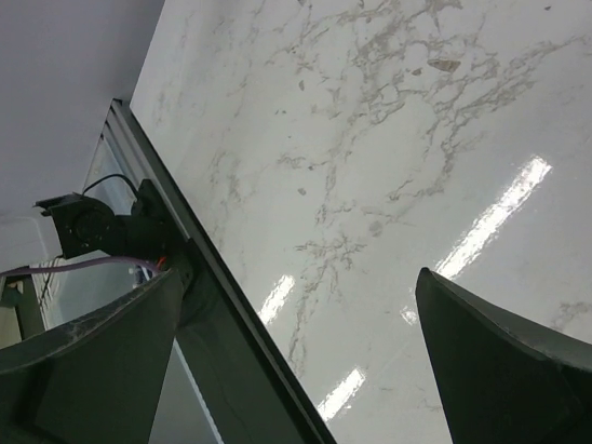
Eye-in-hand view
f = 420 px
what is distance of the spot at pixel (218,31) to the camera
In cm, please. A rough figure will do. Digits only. 52
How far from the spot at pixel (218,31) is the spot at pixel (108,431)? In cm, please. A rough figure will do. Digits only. 51
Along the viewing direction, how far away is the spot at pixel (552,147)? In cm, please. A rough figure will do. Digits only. 26
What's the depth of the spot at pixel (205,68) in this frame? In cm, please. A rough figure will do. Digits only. 54
